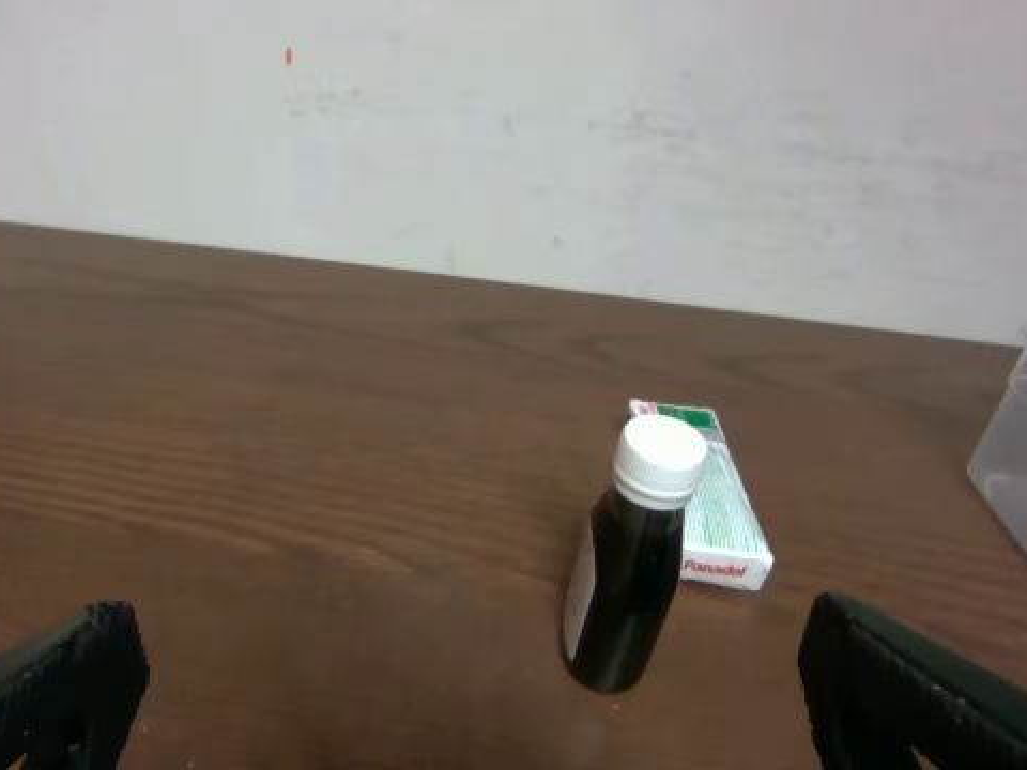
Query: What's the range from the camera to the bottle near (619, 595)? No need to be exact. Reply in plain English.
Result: That's 0.25 m.
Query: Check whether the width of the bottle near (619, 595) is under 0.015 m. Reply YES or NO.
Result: NO
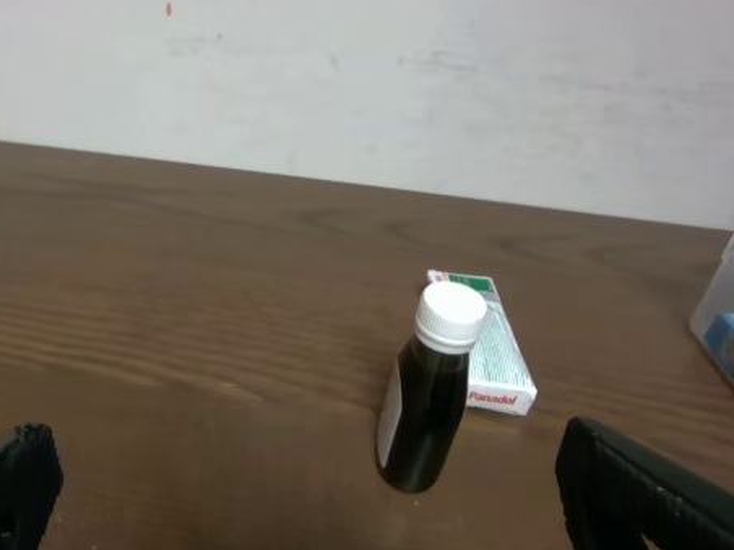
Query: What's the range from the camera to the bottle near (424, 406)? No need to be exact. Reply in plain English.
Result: That's 0.25 m.
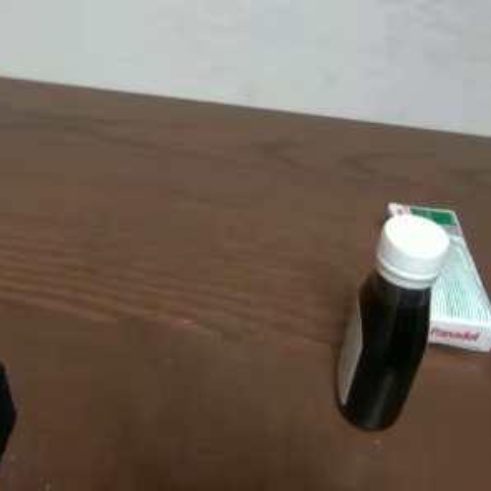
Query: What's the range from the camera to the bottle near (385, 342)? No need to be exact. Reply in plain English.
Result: That's 0.25 m.
